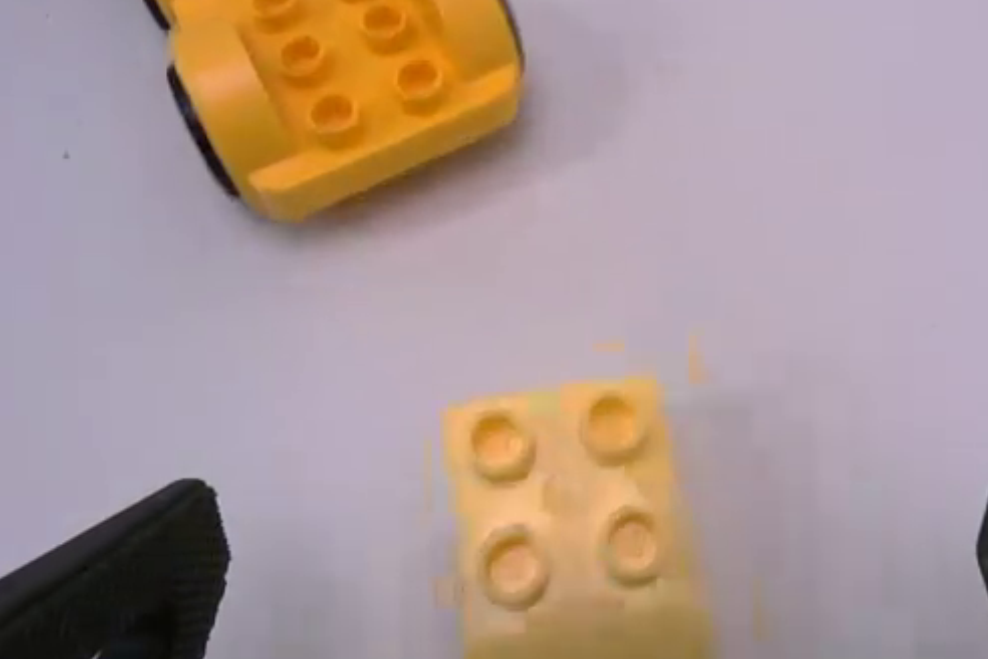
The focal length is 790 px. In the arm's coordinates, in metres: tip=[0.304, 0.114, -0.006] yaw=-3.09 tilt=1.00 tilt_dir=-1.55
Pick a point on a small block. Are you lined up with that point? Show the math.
Small block: pixel (577, 647)
Spot straight below the gripper: (598, 532)
Error right in the image ≈ -0.003 m
Error up in the image ≈ -0.013 m
Image right, in the arm's axes = (cos(yaw), sin(yaw)) = (cos(-3.09), sin(-3.09)) = (-0.999, -0.052)
Image up, in the arm's axes = (-sin(yaw), cos(yaw)) = (0.052, -0.999)
Move = error right × image right + error up × image up = -0.003 × (-0.999, -0.052) + (-0.013) × (0.052, -0.999) = (0.002, 0.013) m
Target = tip + move = (0.304, 0.114) + (0.002, 0.013) = (0.306, 0.127) m
Distance to move = √(0.002² + 0.013²) = 0.013 m
Lined up (within 0.02 m)? 0.013 < 0.02, so yes
